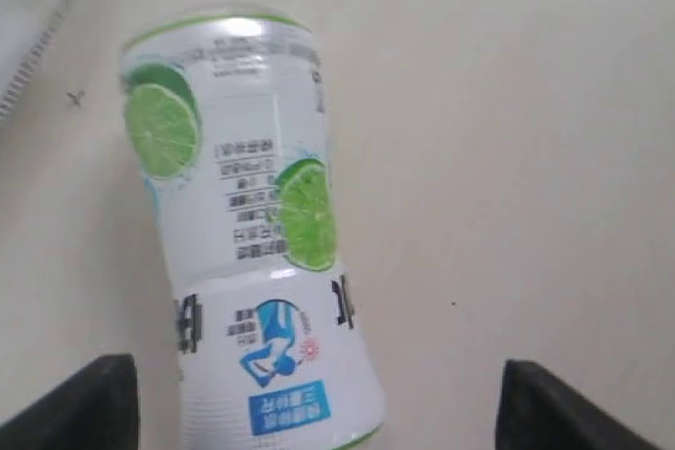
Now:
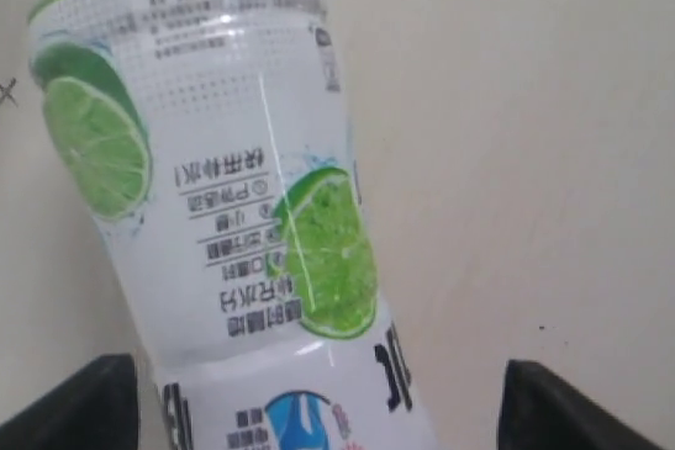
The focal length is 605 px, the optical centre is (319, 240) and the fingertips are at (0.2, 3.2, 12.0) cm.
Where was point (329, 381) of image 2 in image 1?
[300, 296]
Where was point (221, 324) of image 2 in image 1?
[232, 251]
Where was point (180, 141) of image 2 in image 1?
[221, 129]
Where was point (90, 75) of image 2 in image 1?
[169, 84]
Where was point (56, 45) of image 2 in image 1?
[149, 63]
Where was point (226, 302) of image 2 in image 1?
[237, 236]
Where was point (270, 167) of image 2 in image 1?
[276, 152]
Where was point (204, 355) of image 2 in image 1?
[217, 273]
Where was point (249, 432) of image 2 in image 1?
[243, 324]
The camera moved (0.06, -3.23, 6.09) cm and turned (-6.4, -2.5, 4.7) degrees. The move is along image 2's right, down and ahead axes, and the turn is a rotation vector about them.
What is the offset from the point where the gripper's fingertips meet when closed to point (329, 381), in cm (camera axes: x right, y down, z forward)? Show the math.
In image 1: (300, 296)
Lens distortion: small
Without the rotation = (300, 296) rotated by (6.4, 2.5, -4.7) degrees = (328, 229)
Parallax in y = 229 - 381 = -152 px
Pixels from centre = 229 - 240 = -11 px
Depth = (focal length · move down - pixels from centre · move ahead) / parallax = (605 · (-3.23) - (-11) · 6.09) / (-152) = (-1954.15 - (-66.99)) / (-152) = -1887.16 / (-152) = 12.4 cm
Right of the camera = (x - centre x) · depth / focal length = (329 - 319) · 12.4 / 605 = 0.2 cm
Down from the camera = (y - centre y) · depth / focal length = (381 - 240) · 12.4 / 605 = 2.9 cm
From the fingertips = (right, down, depth) - fingertips = (0.2, 2.9, 12.4) - (0.2, 3.2, 12.0) = (0.0, -0.3, 0.4) cm
Is that point where the fingertips would close? maybe
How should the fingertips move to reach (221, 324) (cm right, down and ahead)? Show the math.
In image 1: (232, 251)
Lens distortion: small
Without the rotation = (232, 251) rotated by (6.4, 2.5, -4.7) degrees = (257, 189)
Parallax in y = 189 - 324 = -135 px
Pixels from centre = 189 - 240 = -51 px
Depth = (focal length · move down - pixels from centre · move ahead) / parallax = (605 · (-3.23) - (-51) · 6.09) / (-135) = (-1954.15 - (-310.59)) / (-135) = -1643.56 / (-135) = 12.2 cm
Right of the camera = (x - centre x) · depth / focal length = (221 - 319) · 12.2 / 605 = -2.0 cm
Down from the camera = (y - centre y) · depth / focal length = (324 - 240) · 12.2 / 605 = 1.7 cm
From the fingertips = (right, down, depth) - fingertips = (-2.0, 1.7, 12.2) - (0.2, 3.2, 12.0) = (-2.2, -1.5, 0.2) cm
Is that point where the fingertips would close? maybe
